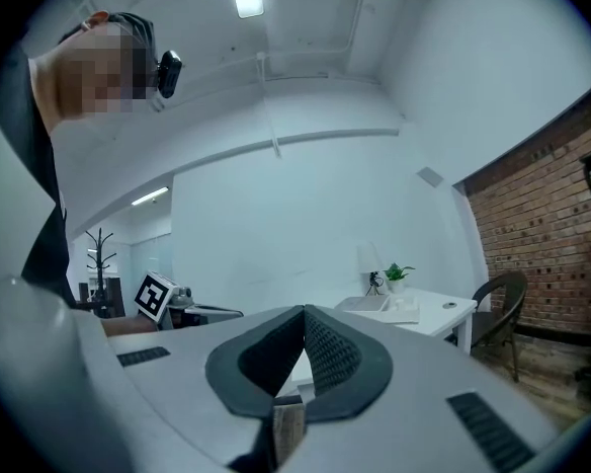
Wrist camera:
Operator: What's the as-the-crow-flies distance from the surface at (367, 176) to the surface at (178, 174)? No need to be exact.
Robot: ~173 cm
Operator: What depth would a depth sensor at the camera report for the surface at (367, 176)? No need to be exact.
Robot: ~114 cm
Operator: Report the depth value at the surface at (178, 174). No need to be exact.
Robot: ~121 cm
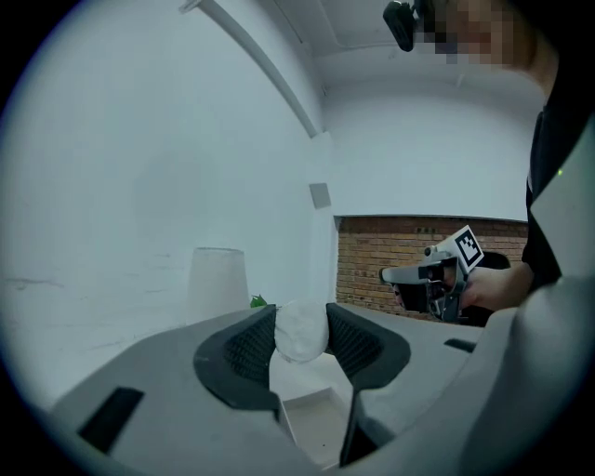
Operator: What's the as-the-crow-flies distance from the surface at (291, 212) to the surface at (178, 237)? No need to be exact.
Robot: ~63 cm
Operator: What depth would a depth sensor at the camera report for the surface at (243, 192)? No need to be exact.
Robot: ~52 cm
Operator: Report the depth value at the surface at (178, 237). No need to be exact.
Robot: ~32 cm
